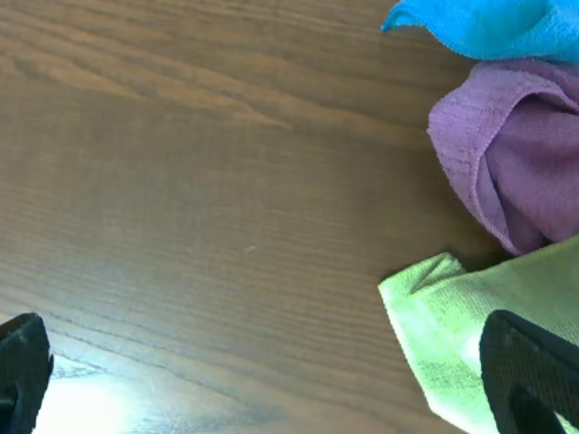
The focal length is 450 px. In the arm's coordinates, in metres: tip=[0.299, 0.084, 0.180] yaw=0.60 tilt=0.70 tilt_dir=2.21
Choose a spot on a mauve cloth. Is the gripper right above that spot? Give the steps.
Mauve cloth: at (570, 139)
Going straight down, the gripper lands at: (267, 322)
Gap right in the picture ≈ 0.172 m
Gap up in the picture ≈ 0.101 m
Picture right, in the arm's axes = (cos(yaw), sin(yaw)) = (cos(0.60), sin(0.60)) = (0.825, 0.565)
Picture up, in the arm's axes = (-sin(yaw), cos(yaw)) = (-0.565, 0.825)
Move = gap right × picture right + gap up × picture up = 0.172 × (0.825, 0.565) + 0.101 × (-0.565, 0.825) = (0.085, 0.181) m
Goal = tip + move = (0.299, 0.084) + (0.085, 0.181) = (0.384, 0.265) m
Distance to move = √(0.085² + 0.181²) = 0.200 m
Lined up (within 0.02 m)? 0.200 ≥ 0.02, so no
